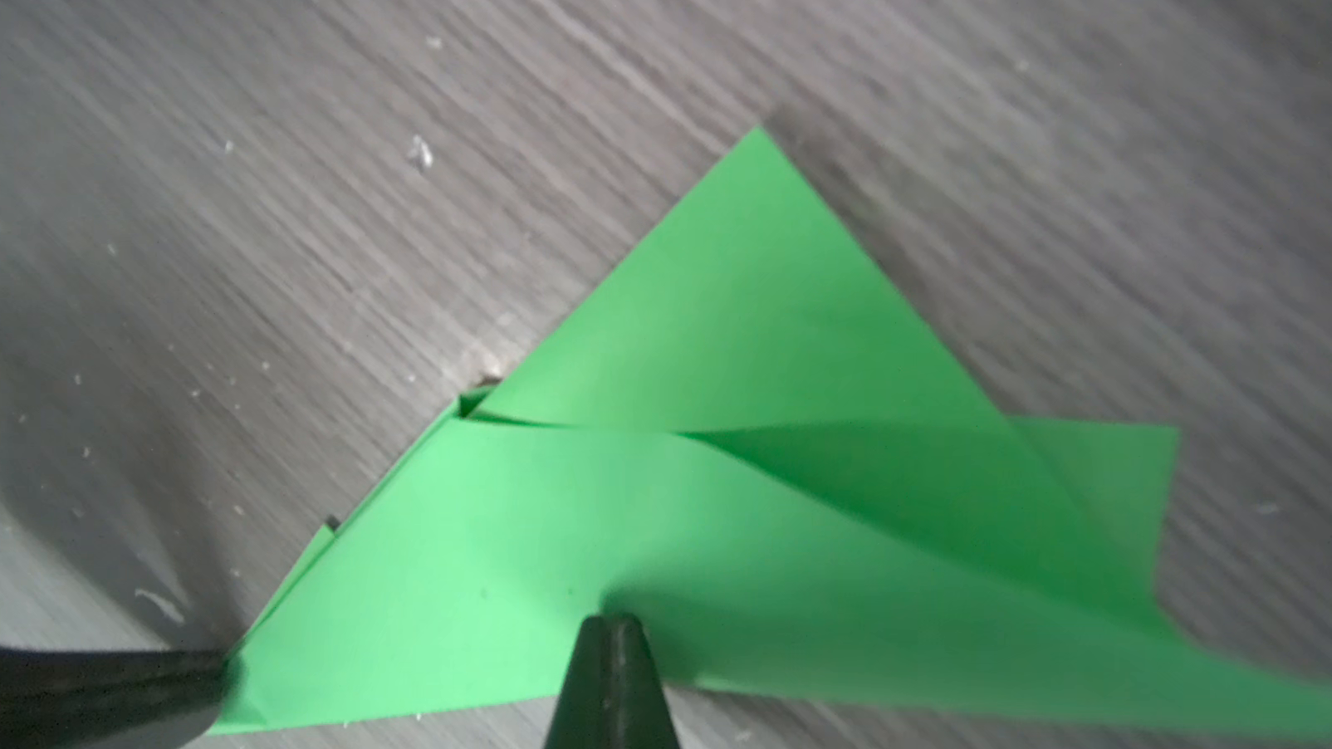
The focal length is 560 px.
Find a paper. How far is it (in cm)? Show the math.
Pixel: (761, 512)
Edge pixels: (786, 696), (789, 162)
Size in pixels = √((789 − 786)² + (696 − 162)²) = 534 px
Real size ≈ 7.5 cm
Depth = focal length × real size / size in pixels = 560 × 7.5 / 534 = 7.9 cm
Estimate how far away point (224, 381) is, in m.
0.111
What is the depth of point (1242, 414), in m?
0.064
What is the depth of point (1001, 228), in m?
0.067
